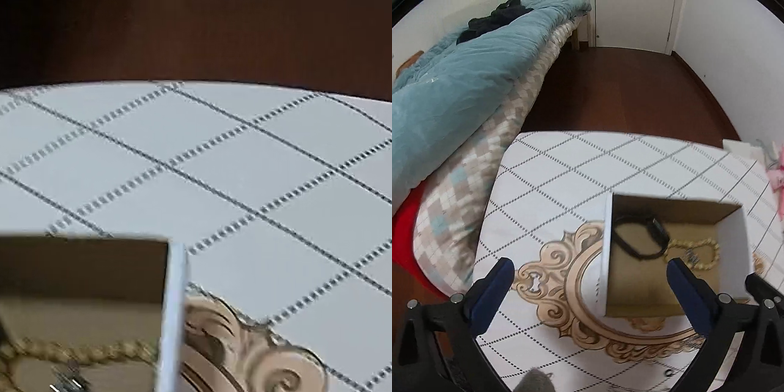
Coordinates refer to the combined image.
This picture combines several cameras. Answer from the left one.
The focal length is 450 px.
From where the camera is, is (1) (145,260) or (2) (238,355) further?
(2) (238,355)

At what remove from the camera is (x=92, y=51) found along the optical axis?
3.288 feet

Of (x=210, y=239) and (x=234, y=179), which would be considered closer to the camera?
(x=210, y=239)

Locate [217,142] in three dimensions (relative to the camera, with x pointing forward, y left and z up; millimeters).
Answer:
(288, -13, 34)

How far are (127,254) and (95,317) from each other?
6.1 cm

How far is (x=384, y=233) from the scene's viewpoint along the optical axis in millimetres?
255

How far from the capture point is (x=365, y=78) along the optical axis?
965 mm

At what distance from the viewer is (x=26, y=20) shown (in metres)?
1.089

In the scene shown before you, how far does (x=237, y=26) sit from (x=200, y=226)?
904 millimetres

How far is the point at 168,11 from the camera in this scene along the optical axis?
1.078 meters

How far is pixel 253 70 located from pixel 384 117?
2.273ft

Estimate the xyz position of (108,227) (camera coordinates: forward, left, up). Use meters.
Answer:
(0.257, 0.050, -0.017)

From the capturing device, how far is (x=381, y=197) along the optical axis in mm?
267

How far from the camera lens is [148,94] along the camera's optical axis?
1.021 ft

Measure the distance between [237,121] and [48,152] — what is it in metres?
0.124

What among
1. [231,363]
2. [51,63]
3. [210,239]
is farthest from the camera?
[51,63]

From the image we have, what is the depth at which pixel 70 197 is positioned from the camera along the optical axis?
268mm
